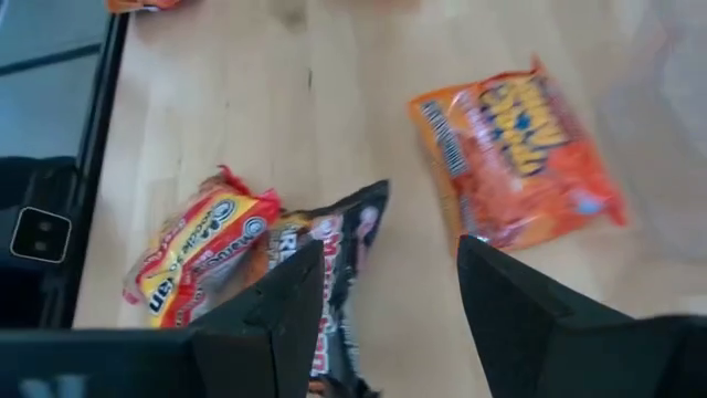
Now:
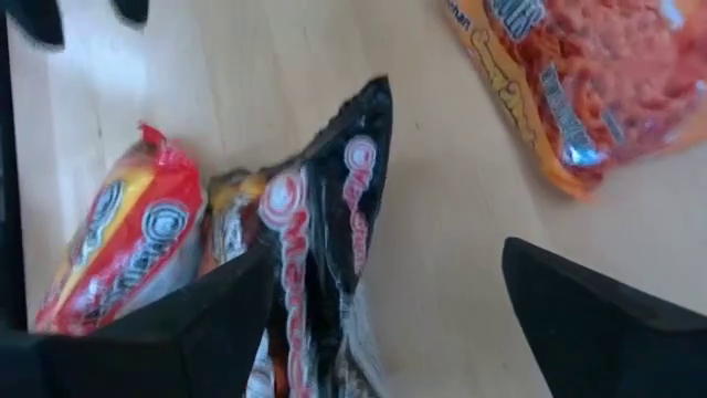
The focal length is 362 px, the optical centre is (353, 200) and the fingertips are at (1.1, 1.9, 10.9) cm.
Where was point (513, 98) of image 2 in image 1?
[448, 204]
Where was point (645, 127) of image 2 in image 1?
[503, 233]
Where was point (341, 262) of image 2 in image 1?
[354, 266]
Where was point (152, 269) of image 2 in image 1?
[237, 250]
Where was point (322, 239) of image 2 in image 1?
[346, 252]
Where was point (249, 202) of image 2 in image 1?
[301, 227]
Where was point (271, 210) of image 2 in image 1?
[320, 233]
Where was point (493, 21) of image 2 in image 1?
[445, 163]
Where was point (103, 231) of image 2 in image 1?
[222, 224]
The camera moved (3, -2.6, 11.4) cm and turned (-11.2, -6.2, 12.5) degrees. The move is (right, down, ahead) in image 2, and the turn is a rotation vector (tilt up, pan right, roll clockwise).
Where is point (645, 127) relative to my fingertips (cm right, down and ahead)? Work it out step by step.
Match in image 1: (503, 233)
Lens distortion: small
Without the rotation = (503, 233) rotated by (11.2, 6.2, -12.5) degrees = (549, 122)
Shift in x = 549 − 645 = -96 px
Pixels from centre = 549 − 353 = 196 px
Depth = (focal length × move right − pixels from centre × move ahead) ÷ shift = (362 × 3 − 196 × 11.4) ÷ (-96) = (1086 − 2234.4) ÷ (-96) = -1148.4 ÷ (-96) = 12.0 cm
Right of the camera = (x − centre x) × depth ÷ focal length = (645 − 353) × 12.0 ÷ 362 = 9.7 cm
Down from the camera = (y − centre y) × depth ÷ focal length = (127 − 200) × 12.0 ÷ 362 = -2.4 cm
Offset = (right, down, depth) − fingertips = (9.7, -2.4, 12.0) − (1.1, 1.9, 10.9) = (8.6, -4.3, 1.1) cm
Would the fingertips close on that exact spot? no
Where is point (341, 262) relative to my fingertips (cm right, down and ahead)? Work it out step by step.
Match in image 1: (354, 266)
Lens distortion: small
Without the rotation = (354, 266) rotated by (11.2, 6.2, -12.5) degrees = (399, 189)
Shift in y = 189 − 262 = -73 px
Pixels from centre = 189 − 200 = -11 px
Depth = (focal length × move down − pixels from centre × move ahead) ÷ shift = (362 × (-2.6) − (-11) × 11.4) ÷ (-73) = (-941.2 − (-125.4)) ÷ (-73) = -815.8 ÷ (-73) = 11.2 cm
Right of the camera = (x − centre x) × depth ÷ focal length = (341 − 353) × 11.2 ÷ 362 = -0.4 cm
Down from the camera = (y − centre y) × depth ÷ focal length = (262 − 200) × 11.2 ÷ 362 = 1.9 cm
Offset = (right, down, depth) − fingertips = (-0.4, 1.9, 11.2) − (1.1, 1.9, 10.9) = (-1.5, 0.0, 0.3) cm
Would the fingertips close on that exact spot? yes
